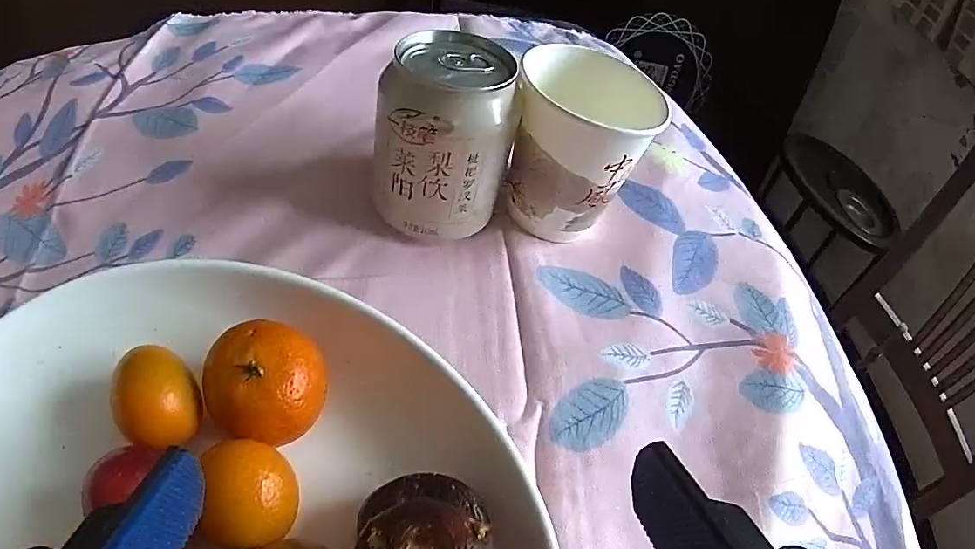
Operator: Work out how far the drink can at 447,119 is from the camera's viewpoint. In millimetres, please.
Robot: ~210 mm
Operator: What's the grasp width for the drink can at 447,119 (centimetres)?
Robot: ~6.0 cm
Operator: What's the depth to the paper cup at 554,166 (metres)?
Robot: ~0.234 m
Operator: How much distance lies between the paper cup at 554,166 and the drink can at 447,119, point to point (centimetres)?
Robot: ~5.7 cm
